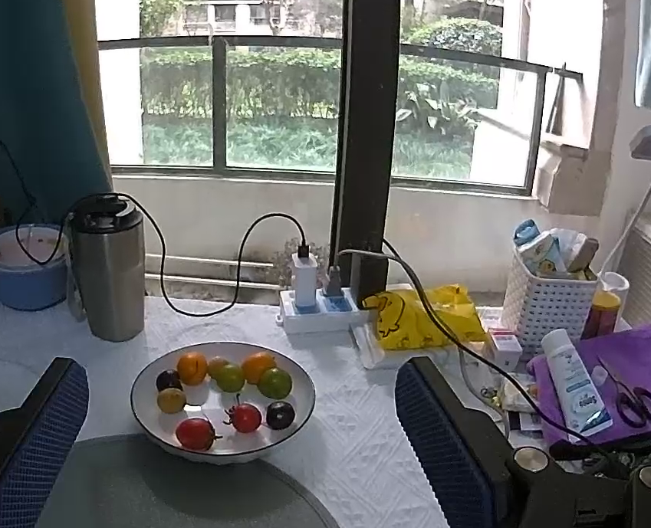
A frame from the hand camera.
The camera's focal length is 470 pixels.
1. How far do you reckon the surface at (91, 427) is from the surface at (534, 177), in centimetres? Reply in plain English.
Measured point to point, the surface at (91, 427) and the surface at (534, 177) are 231.4 centimetres apart.
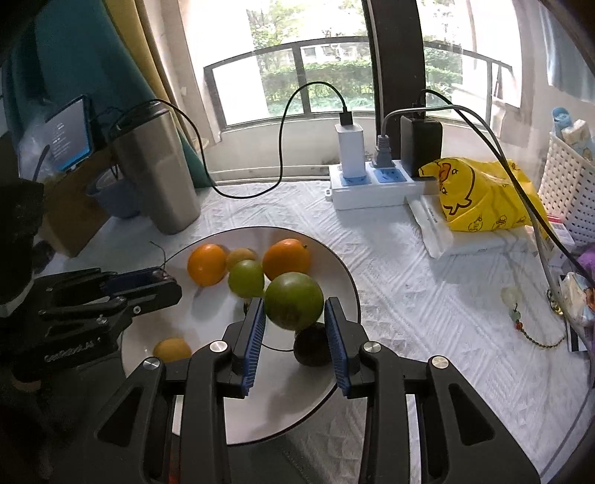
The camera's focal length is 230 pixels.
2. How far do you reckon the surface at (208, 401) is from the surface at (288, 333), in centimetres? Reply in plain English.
Measured point to point, the surface at (208, 401) and the surface at (288, 333) are 10.0 centimetres apart.
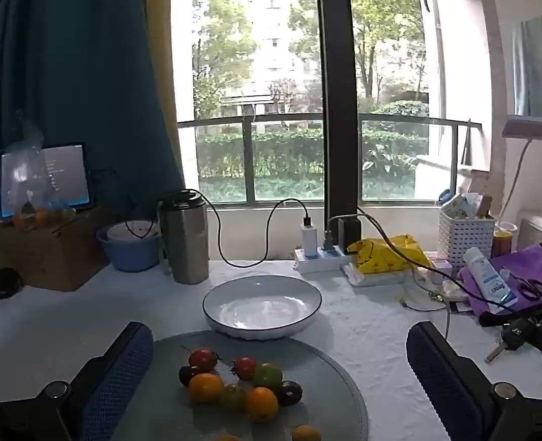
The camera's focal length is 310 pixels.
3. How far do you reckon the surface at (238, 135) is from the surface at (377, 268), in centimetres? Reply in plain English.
Measured point to point, the surface at (238, 135) and the surface at (377, 268) are 179.8 centimetres apart.
